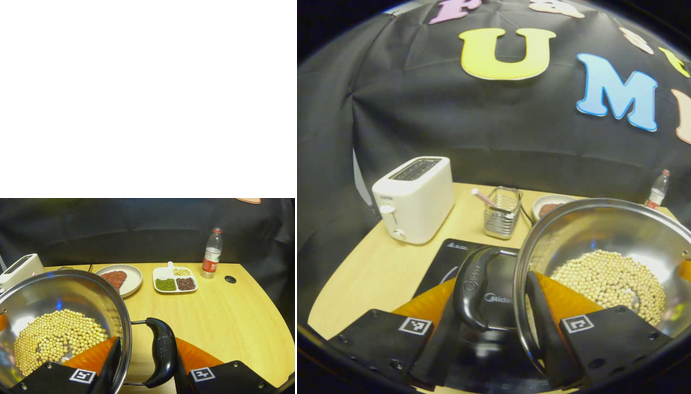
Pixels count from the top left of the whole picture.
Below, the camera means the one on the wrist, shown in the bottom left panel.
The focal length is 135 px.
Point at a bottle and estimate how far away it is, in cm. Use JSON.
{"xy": [212, 254], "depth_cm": 43.4}
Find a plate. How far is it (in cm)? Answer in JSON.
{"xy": [133, 285], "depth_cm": 49.2}
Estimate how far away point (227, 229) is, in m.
0.470
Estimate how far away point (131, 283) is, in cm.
50.6
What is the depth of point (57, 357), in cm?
14.0
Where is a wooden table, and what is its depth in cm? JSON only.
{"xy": [232, 325], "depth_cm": 30.0}
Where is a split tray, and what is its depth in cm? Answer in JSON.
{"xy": [160, 275], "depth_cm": 51.6}
